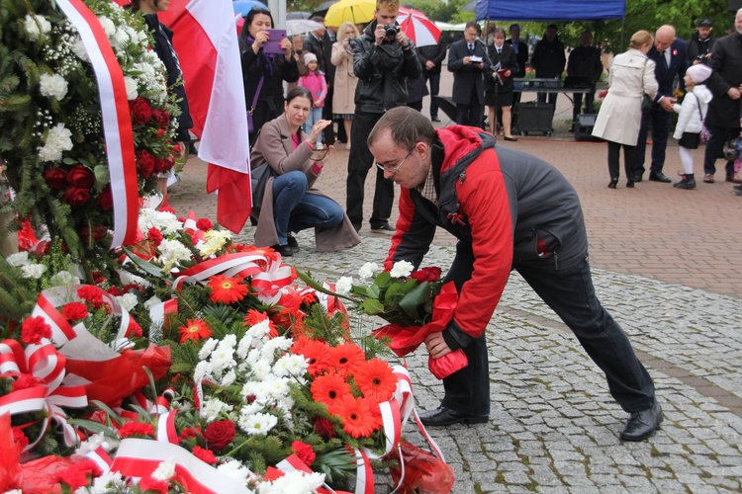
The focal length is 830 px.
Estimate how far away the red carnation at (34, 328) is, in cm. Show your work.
Endpoints: (20, 330), (51, 330)
Real span ≈ 10.1 cm
Span in the image = 51 - 20 = 31 px
Depth = focal length · real span / span in the image = 830 · 10.1 / 31 = 270.4 cm
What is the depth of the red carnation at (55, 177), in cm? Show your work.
Endpoints: (43, 176), (66, 176)
Real span ≈ 8.5 cm
Span in the image = 66 - 43 = 23 px
Depth = focal length · real span / span in the image = 830 · 8.5 / 23 = 306.7 cm
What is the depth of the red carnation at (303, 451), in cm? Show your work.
Endpoints: (293, 441), (314, 461)
Real span ≈ 10.0 cm
Span in the image = √((314 - 293)² + (461 - 441)²) = 29 px
Depth = focal length · real span / span in the image = 830 · 10.0 / 29 = 286.2 cm
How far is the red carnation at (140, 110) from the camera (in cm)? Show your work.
Endpoints: (140, 97), (140, 125)
Real span ≈ 10.7 cm
Span in the image = 125 - 97 = 28 px
Depth = focal length · real span / span in the image = 830 · 10.7 / 28 = 317.2 cm
